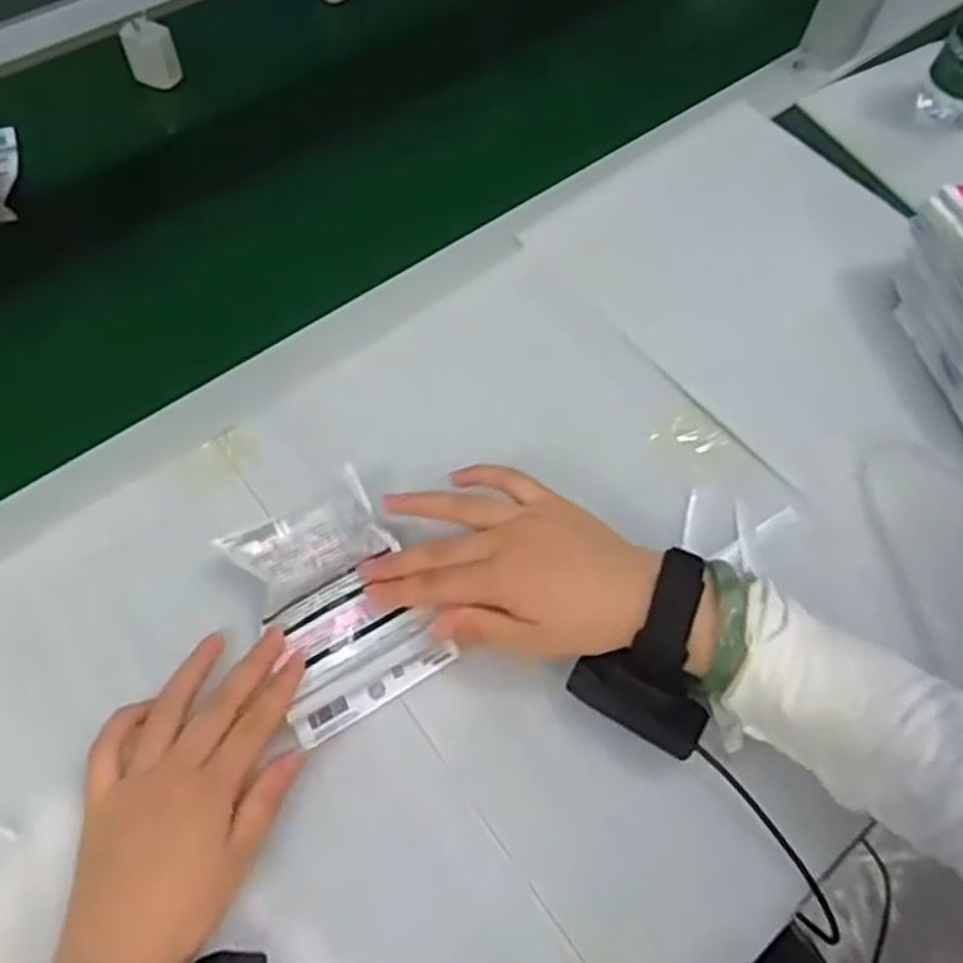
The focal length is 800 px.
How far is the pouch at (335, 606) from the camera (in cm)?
45.9
